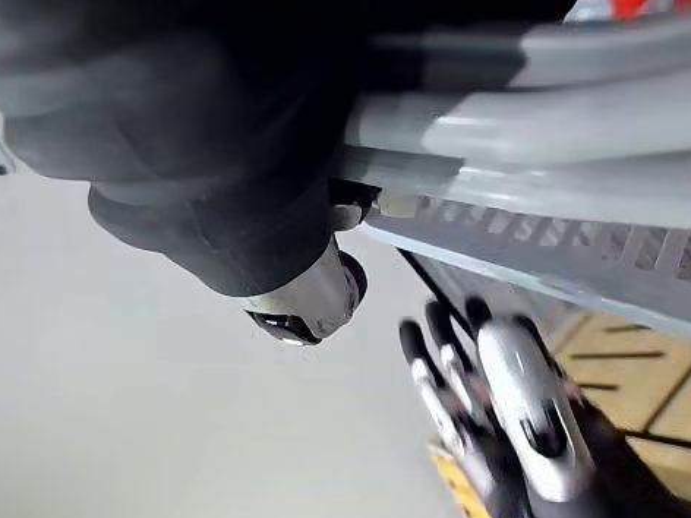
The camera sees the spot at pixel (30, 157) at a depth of 0.061m.
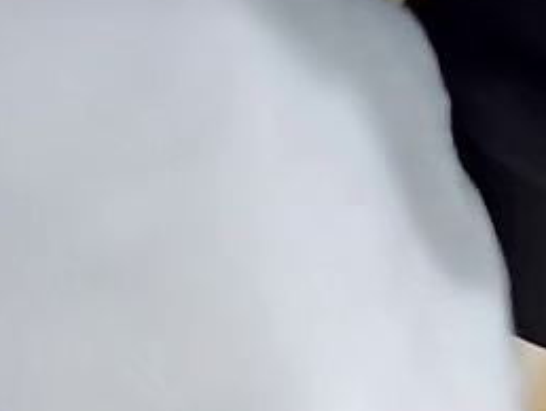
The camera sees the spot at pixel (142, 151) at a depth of 0.093m.
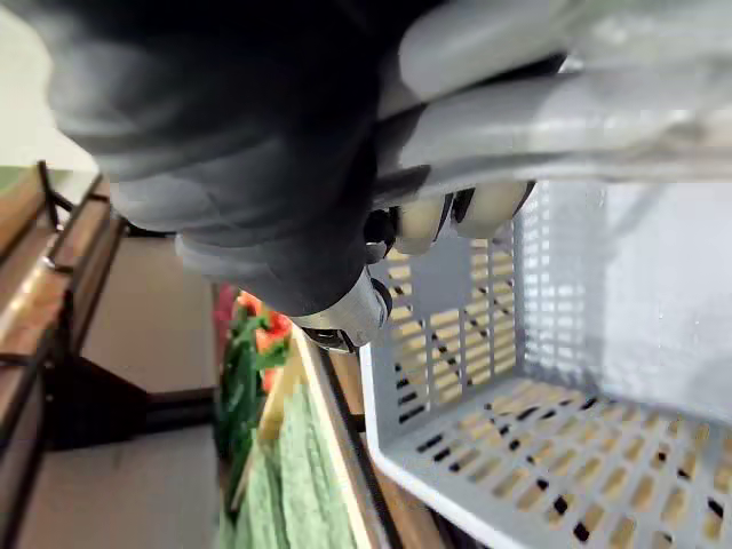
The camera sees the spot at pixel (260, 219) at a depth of 0.060m.
